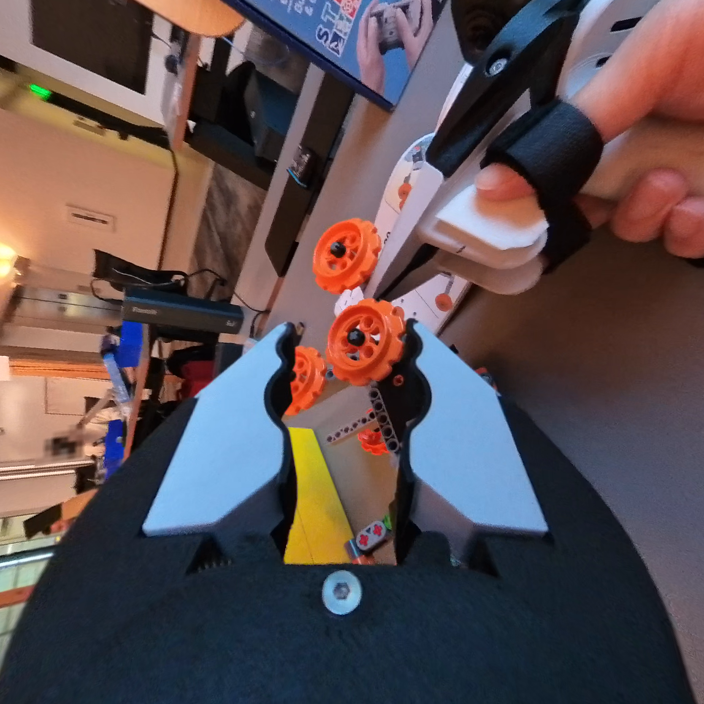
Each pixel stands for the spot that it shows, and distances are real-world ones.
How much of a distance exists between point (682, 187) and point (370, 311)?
11.2 centimetres

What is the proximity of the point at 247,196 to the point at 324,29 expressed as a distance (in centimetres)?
302.9

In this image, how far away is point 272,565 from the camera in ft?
0.174

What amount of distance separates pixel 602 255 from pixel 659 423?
0.085 meters

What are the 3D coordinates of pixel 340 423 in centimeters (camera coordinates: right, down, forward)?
(-1.2, 7.4, 34.5)

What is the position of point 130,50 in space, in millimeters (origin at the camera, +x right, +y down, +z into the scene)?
(-773, -1043, 1196)

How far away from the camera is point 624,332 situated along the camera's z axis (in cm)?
16.4

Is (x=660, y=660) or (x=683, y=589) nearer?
(x=660, y=660)

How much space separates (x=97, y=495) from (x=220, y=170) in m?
4.490

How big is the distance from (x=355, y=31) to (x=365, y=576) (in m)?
0.356

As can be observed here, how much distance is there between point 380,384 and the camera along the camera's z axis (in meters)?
0.178

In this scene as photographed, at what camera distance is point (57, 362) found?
2835 millimetres

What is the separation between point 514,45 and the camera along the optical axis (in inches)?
4.66

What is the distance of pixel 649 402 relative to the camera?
154mm

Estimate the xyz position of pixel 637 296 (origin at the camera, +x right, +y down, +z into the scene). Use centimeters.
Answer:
(13.5, -2.6, 16.2)

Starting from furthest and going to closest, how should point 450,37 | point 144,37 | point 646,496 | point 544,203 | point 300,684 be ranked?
point 144,37, point 450,37, point 646,496, point 544,203, point 300,684

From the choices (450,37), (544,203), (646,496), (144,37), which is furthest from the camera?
(144,37)

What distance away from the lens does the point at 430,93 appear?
0.284m

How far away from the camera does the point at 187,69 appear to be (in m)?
1.186

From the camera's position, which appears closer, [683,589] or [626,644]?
[626,644]

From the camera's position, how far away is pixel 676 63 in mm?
97

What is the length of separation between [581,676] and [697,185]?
0.476 feet

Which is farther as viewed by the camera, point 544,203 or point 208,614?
point 544,203
